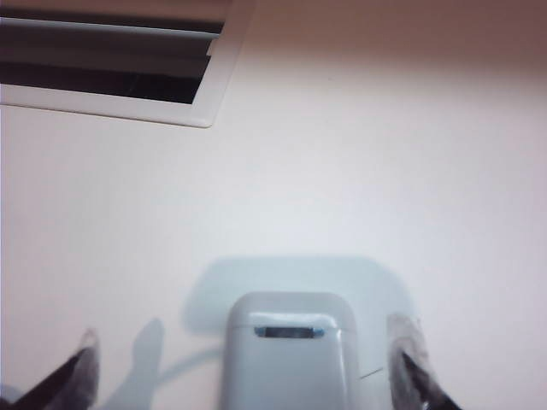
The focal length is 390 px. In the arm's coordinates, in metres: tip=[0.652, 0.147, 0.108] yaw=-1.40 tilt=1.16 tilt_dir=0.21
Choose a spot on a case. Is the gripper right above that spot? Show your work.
Case: at (290, 354)
Going straight down, the gripper lands at: (255, 376)
Gap right in the image ≈ 0.010 m
Gap up in the image ≈ 0.006 m
Image right, in the arm's axes = (cos(yaw), sin(yaw)) = (cos(-1.40), sin(-1.40)) = (0.170, -0.985)
Image up, in the arm's axes = (-sin(yaw), cos(yaw)) = (0.985, 0.170)
Move = gap right × image right + gap up × image up = 0.010 × (0.170, -0.985) + 0.006 × (0.985, 0.170) = (0.008, -0.009) m
Target = tip + move = (0.652, 0.147) + (0.008, -0.009) = (0.660, 0.138) m
Length of the move = √(0.008² + (-0.009)²) = 0.012 m
Lined up (within 0.02 m)? 0.012 < 0.02, so yes
